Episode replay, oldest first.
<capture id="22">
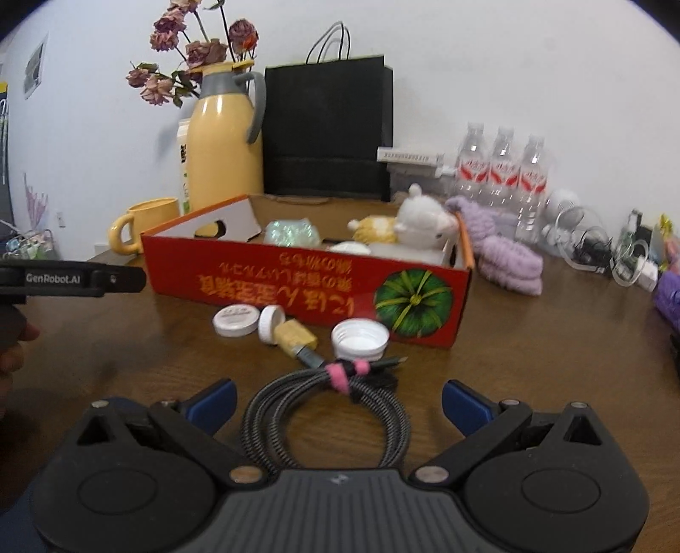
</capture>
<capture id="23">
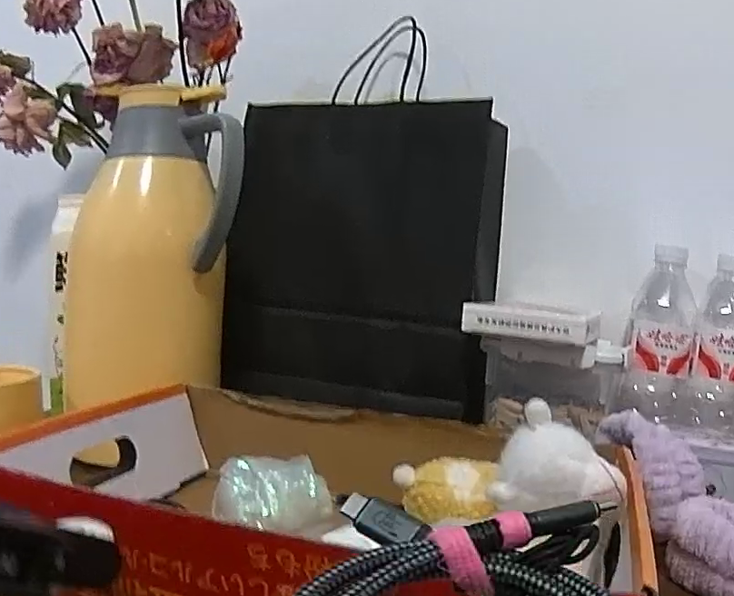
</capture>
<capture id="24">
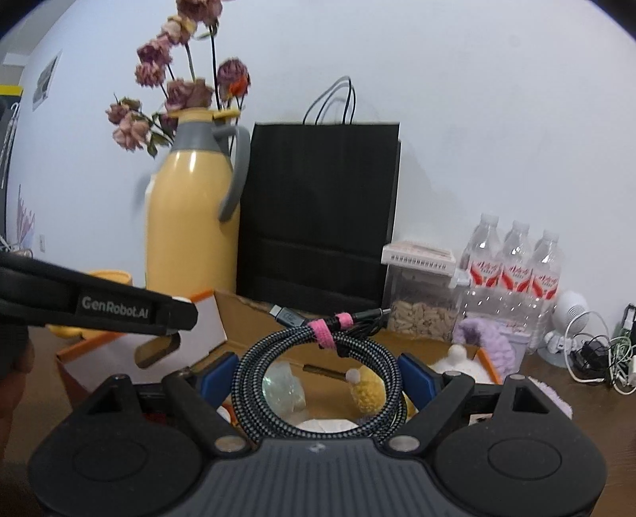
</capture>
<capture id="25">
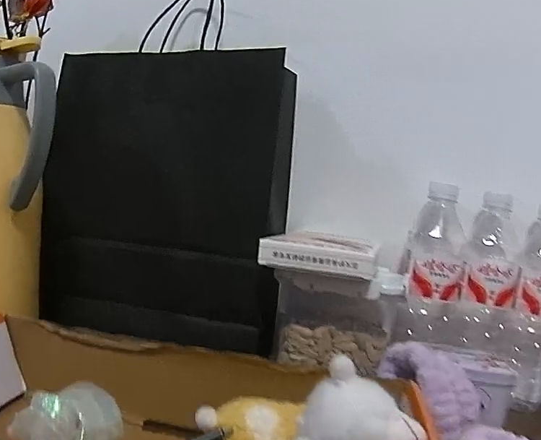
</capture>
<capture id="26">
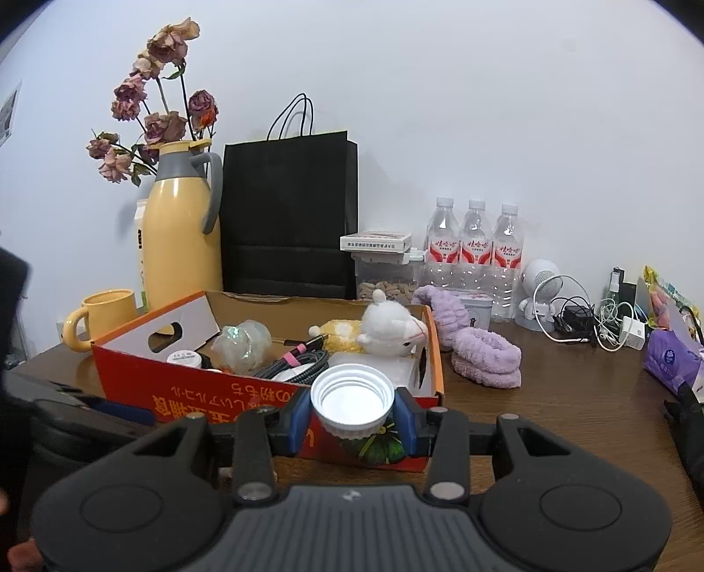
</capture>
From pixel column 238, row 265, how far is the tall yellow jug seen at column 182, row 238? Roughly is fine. 159 mm
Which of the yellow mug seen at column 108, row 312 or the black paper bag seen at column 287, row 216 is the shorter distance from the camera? the yellow mug
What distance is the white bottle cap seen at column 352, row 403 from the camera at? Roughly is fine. 138 mm
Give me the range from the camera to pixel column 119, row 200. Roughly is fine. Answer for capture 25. 534 mm
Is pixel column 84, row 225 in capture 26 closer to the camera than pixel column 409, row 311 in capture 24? no
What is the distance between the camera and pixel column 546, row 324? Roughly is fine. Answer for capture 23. 503 mm
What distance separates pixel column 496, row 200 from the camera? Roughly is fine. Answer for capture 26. 568 mm
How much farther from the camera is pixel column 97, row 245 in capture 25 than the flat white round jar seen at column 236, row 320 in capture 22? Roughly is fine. 274 mm
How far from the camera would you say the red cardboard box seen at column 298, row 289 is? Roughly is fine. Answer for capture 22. 257 mm
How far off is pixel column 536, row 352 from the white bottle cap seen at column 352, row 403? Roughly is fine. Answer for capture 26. 427 mm
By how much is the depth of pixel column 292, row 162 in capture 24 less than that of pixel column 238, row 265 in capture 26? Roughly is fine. 145 mm
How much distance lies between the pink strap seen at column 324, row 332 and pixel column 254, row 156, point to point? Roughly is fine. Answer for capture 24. 414 mm
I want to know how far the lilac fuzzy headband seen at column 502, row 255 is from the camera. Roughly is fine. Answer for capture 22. 343 mm
